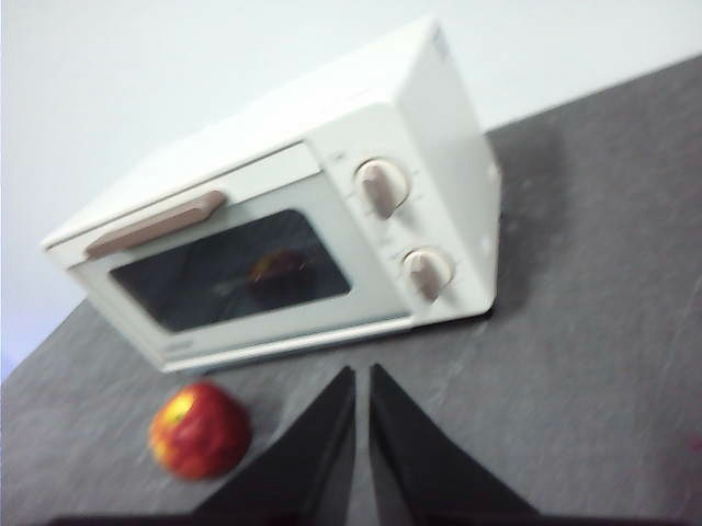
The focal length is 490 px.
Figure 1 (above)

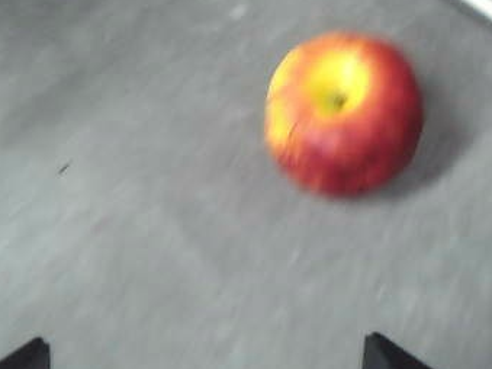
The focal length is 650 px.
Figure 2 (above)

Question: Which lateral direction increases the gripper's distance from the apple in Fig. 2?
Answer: left

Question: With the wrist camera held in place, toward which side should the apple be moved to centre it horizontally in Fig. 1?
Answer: right

